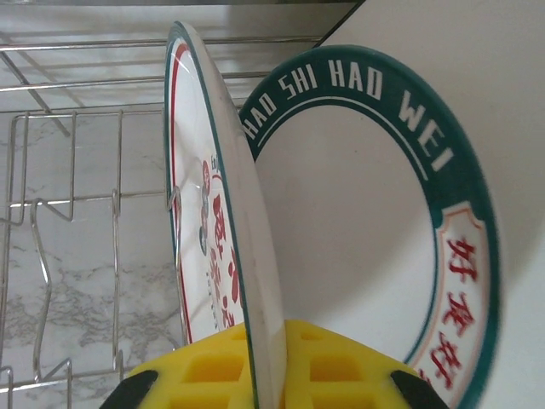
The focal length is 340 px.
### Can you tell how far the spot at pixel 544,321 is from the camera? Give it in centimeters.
Its depth is about 10.0 centimeters.

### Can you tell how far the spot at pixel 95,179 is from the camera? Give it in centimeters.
Its depth is about 24.7 centimeters.

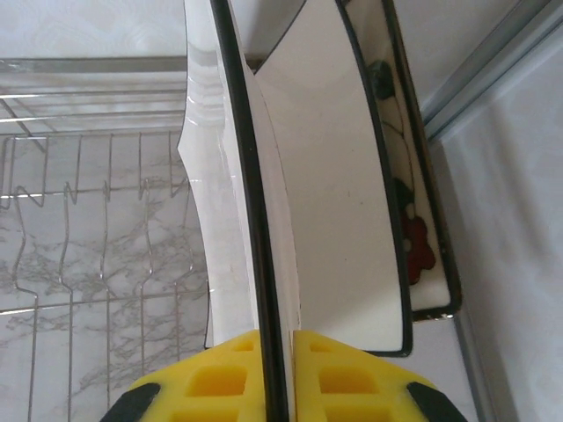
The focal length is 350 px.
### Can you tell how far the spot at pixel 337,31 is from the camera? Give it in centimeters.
Its depth is about 19.8 centimeters.

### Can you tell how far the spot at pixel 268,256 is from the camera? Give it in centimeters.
Its depth is about 6.2 centimeters.

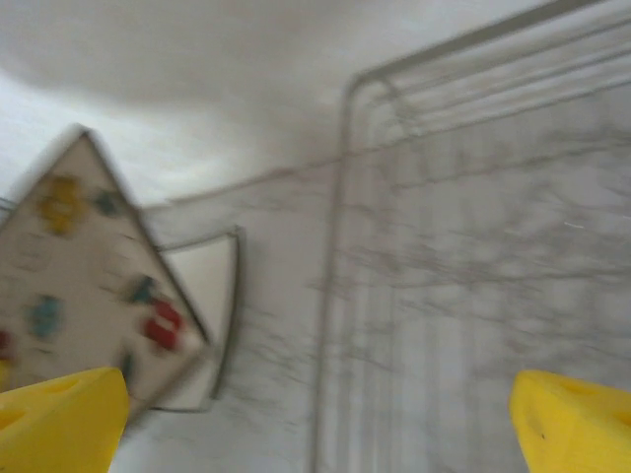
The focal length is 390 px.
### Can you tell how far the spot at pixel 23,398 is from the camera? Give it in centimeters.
Its depth is about 7.4 centimeters.

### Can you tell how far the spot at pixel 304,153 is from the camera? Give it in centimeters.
Its depth is about 49.7 centimeters.

